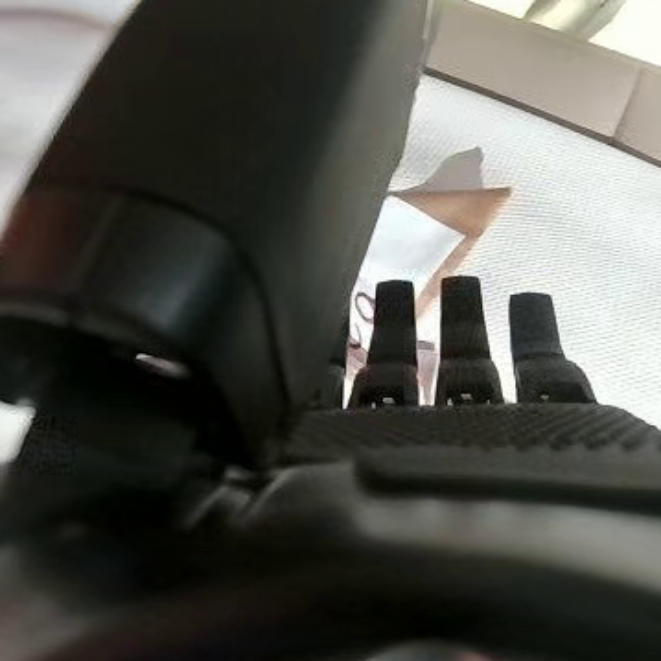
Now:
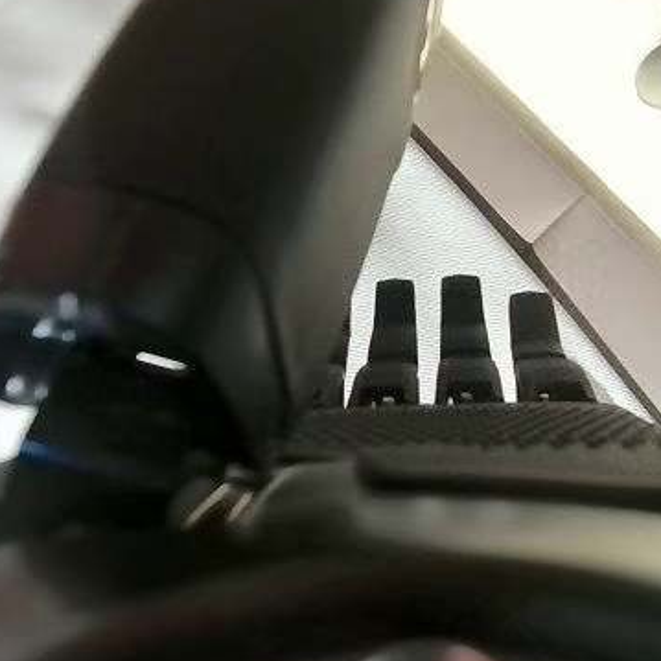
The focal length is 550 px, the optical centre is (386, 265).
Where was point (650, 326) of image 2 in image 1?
out of view
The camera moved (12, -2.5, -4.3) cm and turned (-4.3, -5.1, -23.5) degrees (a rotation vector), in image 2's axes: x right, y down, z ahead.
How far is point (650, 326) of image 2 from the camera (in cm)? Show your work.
Same point in image 1: out of view, so can't triangulate
Estimated depth: about 46.9 cm
